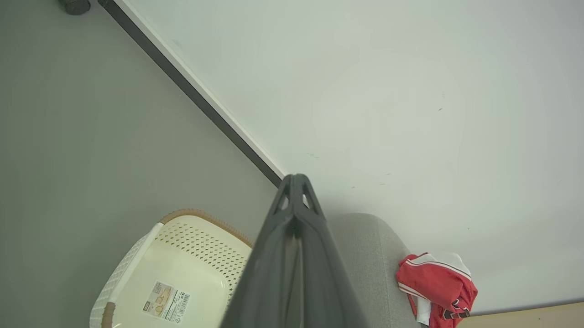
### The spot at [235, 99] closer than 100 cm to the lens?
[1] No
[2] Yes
2

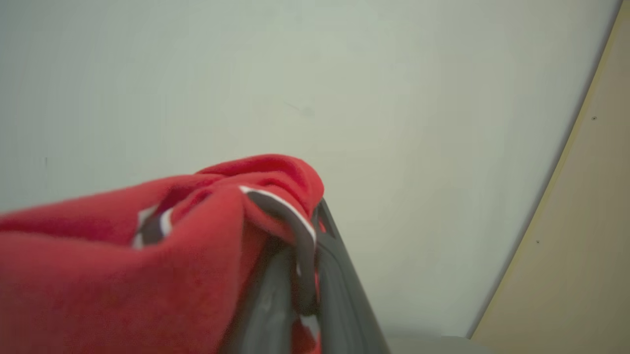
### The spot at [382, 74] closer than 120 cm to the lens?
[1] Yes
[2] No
1

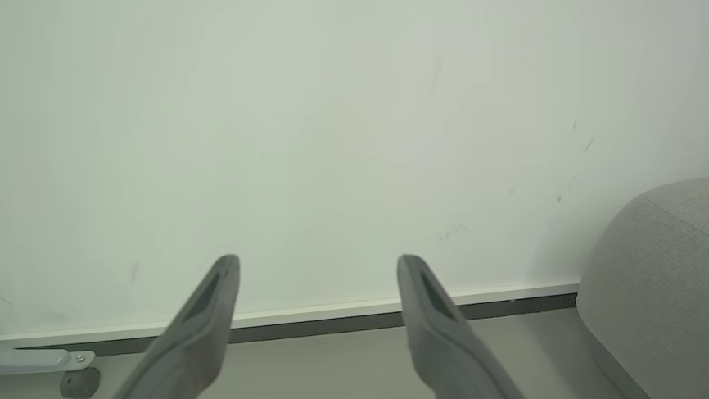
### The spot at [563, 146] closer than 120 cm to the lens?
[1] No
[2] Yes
2

